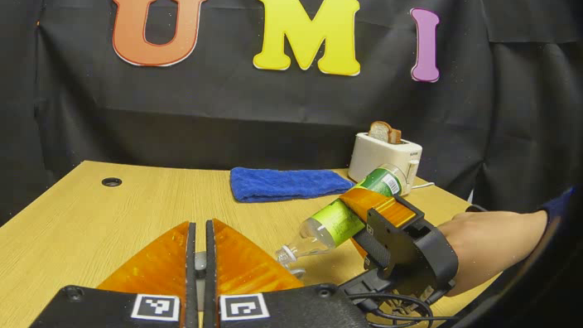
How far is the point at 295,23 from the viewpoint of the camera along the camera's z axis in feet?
2.211

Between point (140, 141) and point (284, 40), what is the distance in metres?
0.538

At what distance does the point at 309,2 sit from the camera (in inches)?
26.25

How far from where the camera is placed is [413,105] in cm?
84.5

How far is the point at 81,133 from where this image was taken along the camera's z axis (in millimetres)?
610

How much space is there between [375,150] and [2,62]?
3.555 feet

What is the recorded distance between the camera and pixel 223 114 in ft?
2.274

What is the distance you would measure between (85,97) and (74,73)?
0.095 meters

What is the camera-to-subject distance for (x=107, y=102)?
1.944 feet

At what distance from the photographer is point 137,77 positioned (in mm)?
601

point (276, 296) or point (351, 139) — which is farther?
point (351, 139)

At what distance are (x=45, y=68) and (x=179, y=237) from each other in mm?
837

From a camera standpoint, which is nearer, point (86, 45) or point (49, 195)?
point (49, 195)

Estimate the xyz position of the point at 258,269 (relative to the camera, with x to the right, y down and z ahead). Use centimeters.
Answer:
(-1.0, 5.1, 10.5)

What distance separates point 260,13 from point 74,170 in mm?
743

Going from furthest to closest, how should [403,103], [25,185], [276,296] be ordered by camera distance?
[403,103]
[25,185]
[276,296]

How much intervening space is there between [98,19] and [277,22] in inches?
21.76

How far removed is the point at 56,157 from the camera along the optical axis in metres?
0.597

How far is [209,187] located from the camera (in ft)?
2.072

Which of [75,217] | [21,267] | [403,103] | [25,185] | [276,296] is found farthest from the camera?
[403,103]

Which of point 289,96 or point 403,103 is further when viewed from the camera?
point 403,103

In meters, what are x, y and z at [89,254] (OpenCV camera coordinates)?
(-0.282, 0.179, 0.297)

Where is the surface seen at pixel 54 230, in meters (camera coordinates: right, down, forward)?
(-0.378, 0.160, 0.306)
